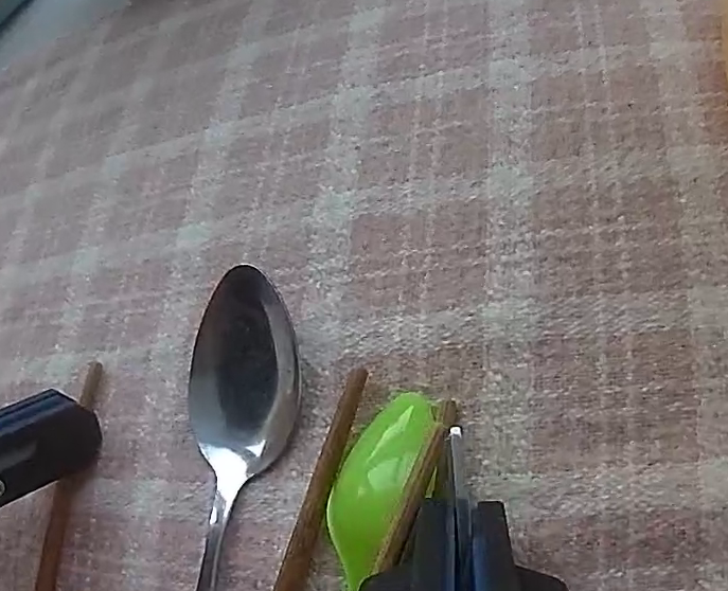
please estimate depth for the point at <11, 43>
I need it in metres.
Around 0.346 m.

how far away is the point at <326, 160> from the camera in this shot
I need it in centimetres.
The camera is 18.8 cm from the point at <326, 160>.

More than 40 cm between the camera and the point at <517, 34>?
No.

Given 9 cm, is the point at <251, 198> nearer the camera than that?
No.

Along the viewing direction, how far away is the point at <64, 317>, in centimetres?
I'd say 20.8 cm.

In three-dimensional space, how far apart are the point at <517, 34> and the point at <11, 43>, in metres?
The distance is about 0.325 m.

